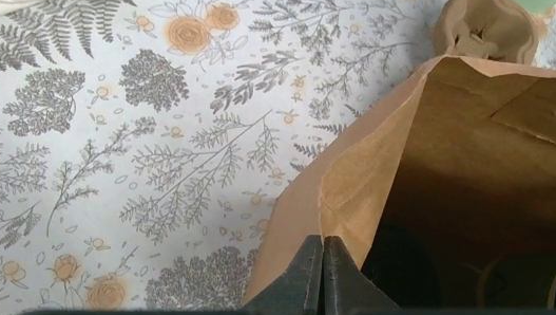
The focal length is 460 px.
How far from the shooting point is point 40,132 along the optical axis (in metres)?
0.41

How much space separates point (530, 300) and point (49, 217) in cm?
36.8

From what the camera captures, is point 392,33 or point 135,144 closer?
point 135,144

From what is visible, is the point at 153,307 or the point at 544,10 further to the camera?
the point at 544,10

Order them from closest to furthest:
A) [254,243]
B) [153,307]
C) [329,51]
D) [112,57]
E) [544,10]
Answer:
[153,307] → [254,243] → [112,57] → [329,51] → [544,10]

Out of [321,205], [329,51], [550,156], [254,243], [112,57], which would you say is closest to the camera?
[321,205]

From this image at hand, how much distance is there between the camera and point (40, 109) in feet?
1.37

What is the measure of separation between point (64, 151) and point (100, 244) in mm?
86

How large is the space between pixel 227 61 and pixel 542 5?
0.41 metres

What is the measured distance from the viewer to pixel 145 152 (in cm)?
42.2

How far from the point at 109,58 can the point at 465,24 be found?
1.232 ft

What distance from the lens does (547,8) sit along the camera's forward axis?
0.56m

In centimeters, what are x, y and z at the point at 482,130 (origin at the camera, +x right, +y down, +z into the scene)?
(9.1, -1.2, 19.3)

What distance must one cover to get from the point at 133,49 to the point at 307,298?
40.8 cm

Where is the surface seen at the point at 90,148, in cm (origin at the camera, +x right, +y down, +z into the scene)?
(-16.1, -0.7, 41.5)

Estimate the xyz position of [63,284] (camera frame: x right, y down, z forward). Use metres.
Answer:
(-0.170, 0.103, 0.380)

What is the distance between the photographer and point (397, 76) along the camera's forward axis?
1.623 feet

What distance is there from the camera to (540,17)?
563 mm

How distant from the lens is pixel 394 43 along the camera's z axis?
50.7cm

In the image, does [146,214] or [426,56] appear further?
[426,56]

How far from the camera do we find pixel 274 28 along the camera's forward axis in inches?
19.04

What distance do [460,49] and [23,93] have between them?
0.43 m

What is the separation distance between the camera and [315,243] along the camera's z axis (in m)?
0.13
